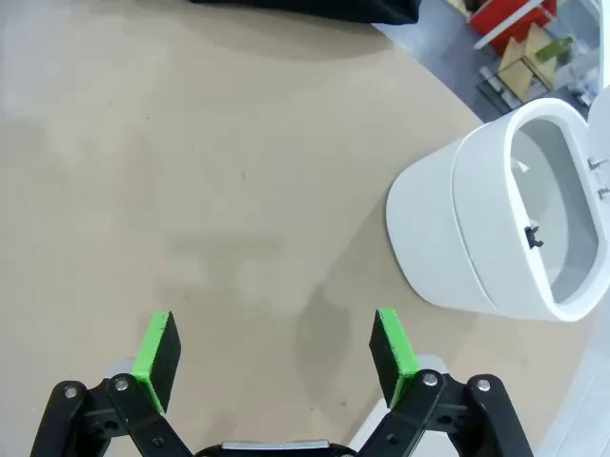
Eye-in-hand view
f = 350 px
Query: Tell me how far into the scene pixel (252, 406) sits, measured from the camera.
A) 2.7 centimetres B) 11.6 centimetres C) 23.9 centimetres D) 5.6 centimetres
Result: C) 23.9 centimetres
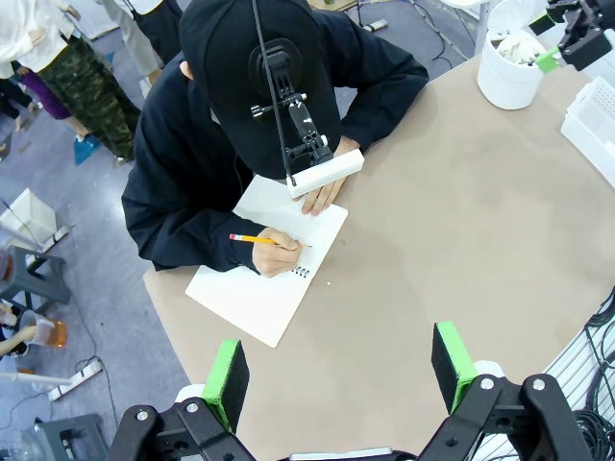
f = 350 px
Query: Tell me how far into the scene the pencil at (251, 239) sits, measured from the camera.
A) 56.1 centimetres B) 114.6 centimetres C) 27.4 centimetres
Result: A) 56.1 centimetres
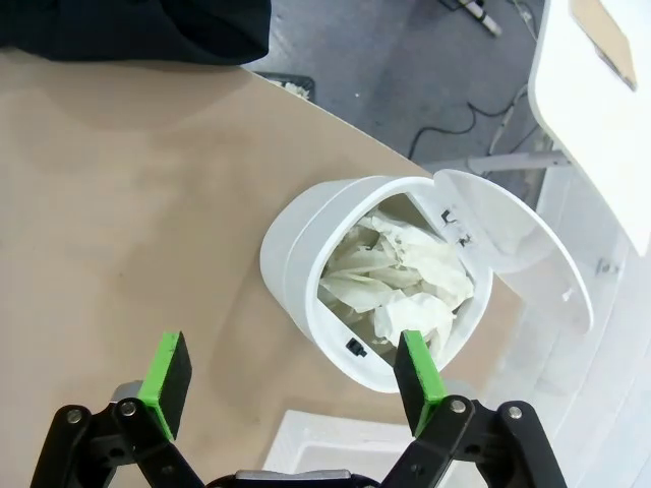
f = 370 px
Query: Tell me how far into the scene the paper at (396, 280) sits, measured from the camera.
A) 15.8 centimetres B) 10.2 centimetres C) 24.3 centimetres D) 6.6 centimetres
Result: C) 24.3 centimetres
